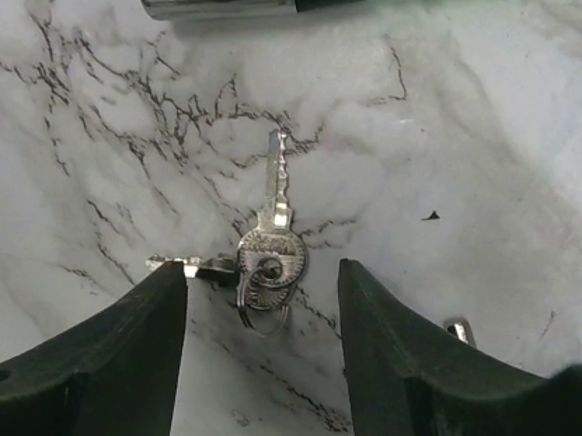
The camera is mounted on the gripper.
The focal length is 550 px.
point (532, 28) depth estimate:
13.8 centimetres
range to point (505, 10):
13.9 centimetres
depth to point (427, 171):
14.8 centimetres
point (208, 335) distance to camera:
16.5 centimetres
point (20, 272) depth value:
17.4 centimetres
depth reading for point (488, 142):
14.4 centimetres
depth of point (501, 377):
7.3 centimetres
